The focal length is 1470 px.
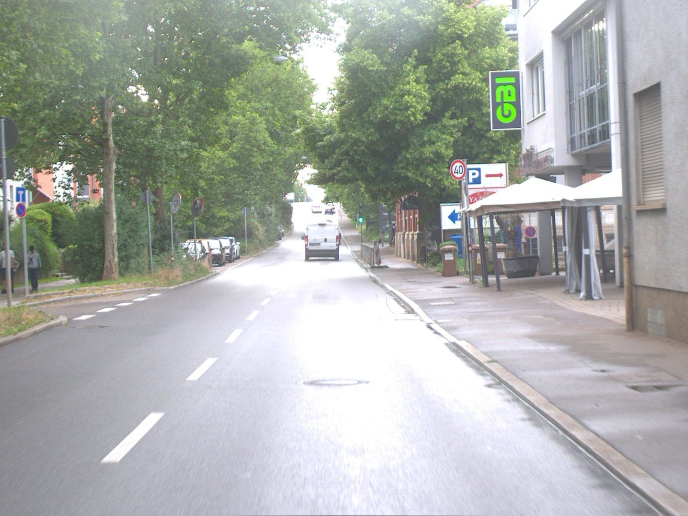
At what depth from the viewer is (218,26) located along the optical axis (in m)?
53.3

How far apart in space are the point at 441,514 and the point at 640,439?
277 cm

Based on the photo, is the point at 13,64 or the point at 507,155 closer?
the point at 13,64

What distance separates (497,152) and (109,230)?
20.5 meters

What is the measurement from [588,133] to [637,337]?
61.7 feet

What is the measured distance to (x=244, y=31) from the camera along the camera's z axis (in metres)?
62.7

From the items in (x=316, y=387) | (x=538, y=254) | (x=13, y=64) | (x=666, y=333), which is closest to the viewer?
(x=316, y=387)

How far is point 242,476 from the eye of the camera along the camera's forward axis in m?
9.31

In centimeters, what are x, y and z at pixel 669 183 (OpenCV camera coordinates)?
(431, -98, 1949)

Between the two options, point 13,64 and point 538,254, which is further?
point 538,254

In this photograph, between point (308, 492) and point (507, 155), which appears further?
point (507, 155)

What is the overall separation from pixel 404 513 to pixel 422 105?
52161 millimetres

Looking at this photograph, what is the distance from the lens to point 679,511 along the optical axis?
25.6 feet

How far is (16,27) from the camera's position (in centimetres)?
2930

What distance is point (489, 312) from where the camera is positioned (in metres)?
27.3

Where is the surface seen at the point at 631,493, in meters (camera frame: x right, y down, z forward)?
(1.68, 1.37, 8.63)

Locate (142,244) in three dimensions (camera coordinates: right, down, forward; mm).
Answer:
(-6567, -419, 48032)

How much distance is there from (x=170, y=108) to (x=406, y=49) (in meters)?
14.1

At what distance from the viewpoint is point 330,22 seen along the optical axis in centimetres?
5933

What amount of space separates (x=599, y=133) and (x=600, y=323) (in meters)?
13.9

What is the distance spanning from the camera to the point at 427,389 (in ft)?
47.4

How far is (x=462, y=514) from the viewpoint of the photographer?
26.1 feet

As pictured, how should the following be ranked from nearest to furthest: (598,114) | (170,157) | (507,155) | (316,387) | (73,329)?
(316,387) → (73,329) → (598,114) → (170,157) → (507,155)
